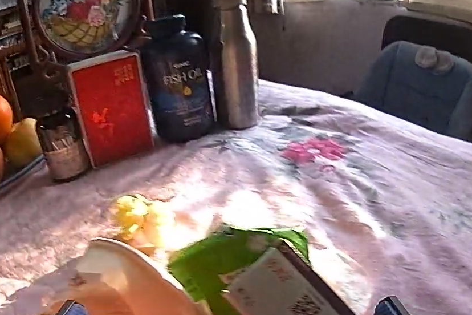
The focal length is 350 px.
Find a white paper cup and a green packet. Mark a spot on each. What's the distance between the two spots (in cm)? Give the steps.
White paper cup: pixel (140, 301), depth: about 17.8 cm
Green packet: pixel (231, 266), depth: about 19.7 cm
Gap in the image plane: about 5.1 cm
Depth gap = 19.7 - 17.8 = 1.9 cm
Straight-line distance = sqrt(gap in the image plane^2 + depth gap^2) = sqrt(5.1^2 + 1.9^2) = 5.4 cm
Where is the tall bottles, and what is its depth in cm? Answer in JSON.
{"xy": [234, 61], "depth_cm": 48.6}
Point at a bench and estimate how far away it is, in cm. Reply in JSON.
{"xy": [431, 192], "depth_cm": 34.3}
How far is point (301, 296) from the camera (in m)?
0.18
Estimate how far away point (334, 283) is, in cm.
25.2
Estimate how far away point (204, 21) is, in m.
1.73
